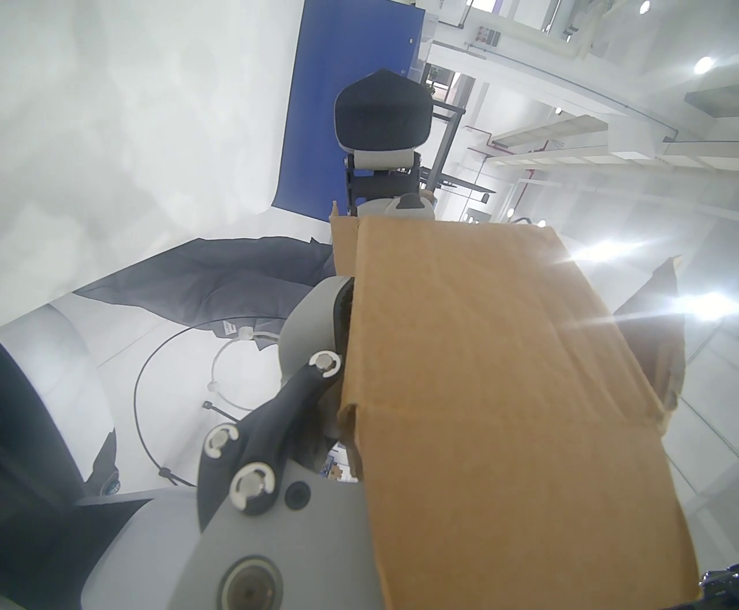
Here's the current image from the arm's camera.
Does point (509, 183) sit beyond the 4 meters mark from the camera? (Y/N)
Y
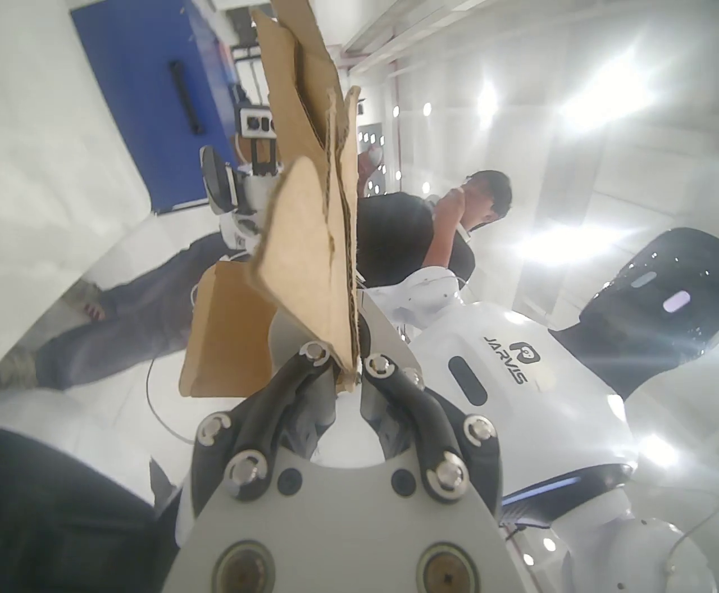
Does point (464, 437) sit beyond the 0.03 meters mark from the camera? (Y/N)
Y
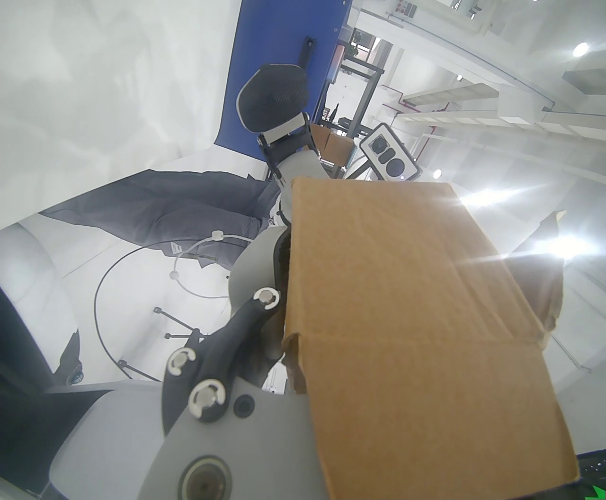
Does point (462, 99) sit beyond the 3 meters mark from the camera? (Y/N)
Y
